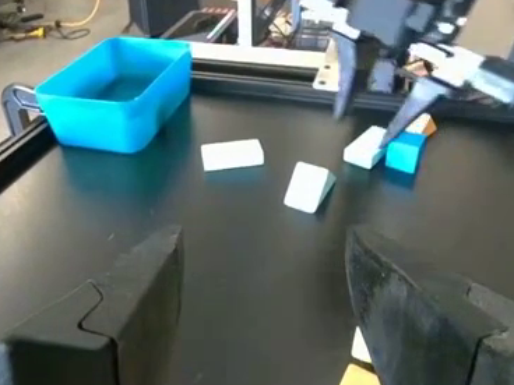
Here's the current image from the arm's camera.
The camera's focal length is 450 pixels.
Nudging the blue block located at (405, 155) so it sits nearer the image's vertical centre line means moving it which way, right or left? left
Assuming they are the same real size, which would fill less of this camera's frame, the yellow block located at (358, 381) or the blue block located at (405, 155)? the blue block
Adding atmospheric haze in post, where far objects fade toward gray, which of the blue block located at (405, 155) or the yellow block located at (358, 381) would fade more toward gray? the blue block
